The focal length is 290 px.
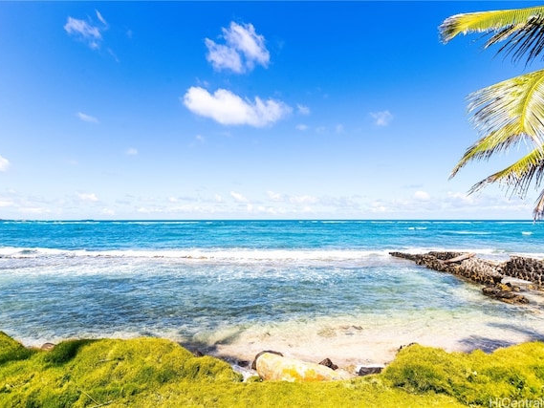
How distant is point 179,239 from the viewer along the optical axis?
46.4 meters

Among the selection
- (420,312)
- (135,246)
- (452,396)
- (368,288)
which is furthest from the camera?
(135,246)

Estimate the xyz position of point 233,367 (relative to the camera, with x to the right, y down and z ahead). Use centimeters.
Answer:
(-72, 306, 538)

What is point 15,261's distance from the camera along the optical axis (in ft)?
74.6

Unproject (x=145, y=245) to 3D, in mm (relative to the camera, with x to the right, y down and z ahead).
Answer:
(-16806, 5473, 37754)

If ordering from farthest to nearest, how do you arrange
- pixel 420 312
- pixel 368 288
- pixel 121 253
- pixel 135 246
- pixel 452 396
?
pixel 135 246
pixel 121 253
pixel 368 288
pixel 420 312
pixel 452 396

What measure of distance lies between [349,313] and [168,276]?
11087 mm

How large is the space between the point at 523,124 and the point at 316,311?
325 inches

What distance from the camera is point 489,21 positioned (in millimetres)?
5306

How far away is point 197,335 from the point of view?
831 cm

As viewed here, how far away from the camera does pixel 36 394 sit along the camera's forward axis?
3109mm

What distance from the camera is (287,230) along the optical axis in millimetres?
69736

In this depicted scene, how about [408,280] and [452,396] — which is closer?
[452,396]

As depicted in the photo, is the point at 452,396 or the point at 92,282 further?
the point at 92,282

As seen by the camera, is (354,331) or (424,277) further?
(424,277)

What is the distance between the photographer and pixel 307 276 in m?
17.5

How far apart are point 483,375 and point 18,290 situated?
56.3ft

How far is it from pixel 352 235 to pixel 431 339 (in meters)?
47.7

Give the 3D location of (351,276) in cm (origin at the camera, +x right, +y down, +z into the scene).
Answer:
(471, 435, 1745)

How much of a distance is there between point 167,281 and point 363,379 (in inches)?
550

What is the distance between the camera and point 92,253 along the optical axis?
2874 cm

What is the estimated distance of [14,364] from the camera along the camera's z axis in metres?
3.54

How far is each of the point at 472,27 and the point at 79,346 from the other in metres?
8.36
